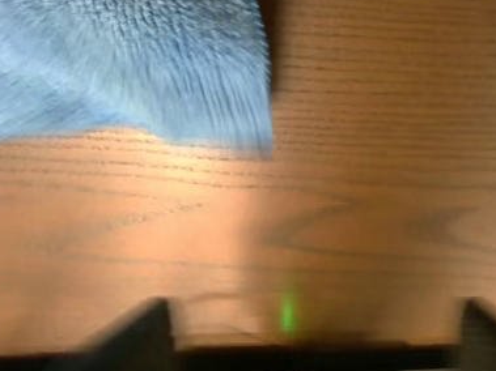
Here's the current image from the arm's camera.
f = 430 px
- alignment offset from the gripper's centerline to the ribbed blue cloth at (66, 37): left 94 millimeters, then up 52 millimeters
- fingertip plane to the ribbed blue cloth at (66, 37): 96 millimeters
